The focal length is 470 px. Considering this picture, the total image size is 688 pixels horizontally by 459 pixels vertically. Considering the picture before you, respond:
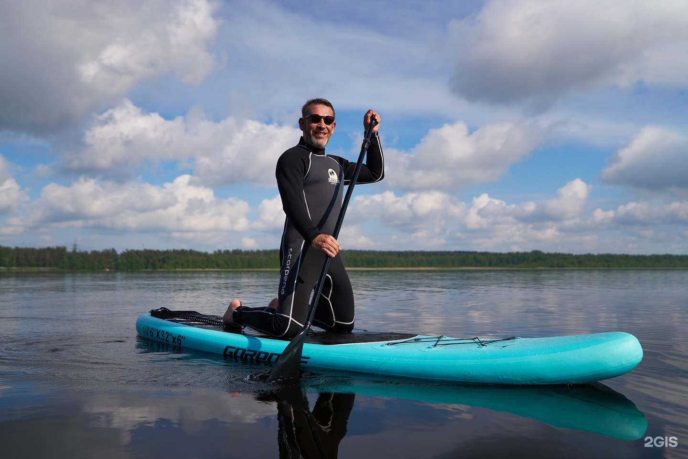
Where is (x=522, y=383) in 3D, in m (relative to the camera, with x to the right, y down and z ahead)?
(1.49, 1.29, 3.94)

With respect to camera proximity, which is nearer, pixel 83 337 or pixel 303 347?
pixel 303 347

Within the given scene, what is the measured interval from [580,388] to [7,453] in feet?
13.4

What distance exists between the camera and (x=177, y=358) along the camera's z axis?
5.52 metres

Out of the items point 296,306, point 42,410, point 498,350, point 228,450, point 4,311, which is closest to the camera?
point 228,450

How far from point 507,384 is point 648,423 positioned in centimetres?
107

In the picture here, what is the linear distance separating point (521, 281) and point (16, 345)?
87.6ft

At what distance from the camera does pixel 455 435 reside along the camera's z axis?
290 centimetres

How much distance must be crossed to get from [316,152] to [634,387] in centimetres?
367

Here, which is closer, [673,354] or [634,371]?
[634,371]

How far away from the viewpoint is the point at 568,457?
255cm

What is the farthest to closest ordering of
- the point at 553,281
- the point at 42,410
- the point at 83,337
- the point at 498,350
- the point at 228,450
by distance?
1. the point at 553,281
2. the point at 83,337
3. the point at 498,350
4. the point at 42,410
5. the point at 228,450

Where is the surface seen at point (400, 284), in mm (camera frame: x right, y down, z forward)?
(3099, 3020, 25984)

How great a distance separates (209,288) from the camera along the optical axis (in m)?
22.7

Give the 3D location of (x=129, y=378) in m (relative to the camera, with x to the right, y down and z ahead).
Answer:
(-2.03, 1.41, 4.47)

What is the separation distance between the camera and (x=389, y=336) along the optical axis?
498cm

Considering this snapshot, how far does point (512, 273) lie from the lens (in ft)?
163

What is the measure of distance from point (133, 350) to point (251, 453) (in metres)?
4.09

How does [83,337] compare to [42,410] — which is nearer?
[42,410]

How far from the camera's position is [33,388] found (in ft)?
13.3

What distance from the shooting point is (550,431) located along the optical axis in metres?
2.95

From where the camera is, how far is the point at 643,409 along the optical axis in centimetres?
344

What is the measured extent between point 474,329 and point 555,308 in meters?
4.66
